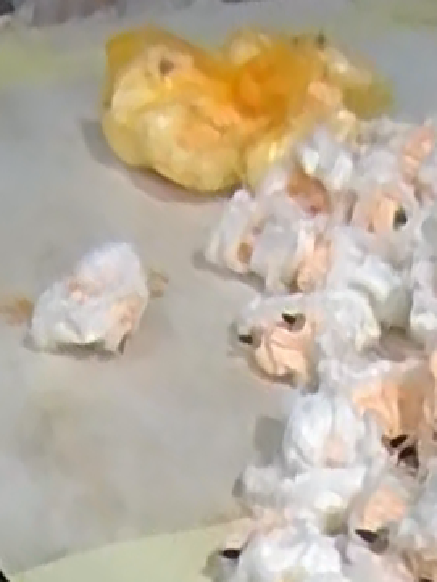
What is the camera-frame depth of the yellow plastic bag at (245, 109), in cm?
65.6
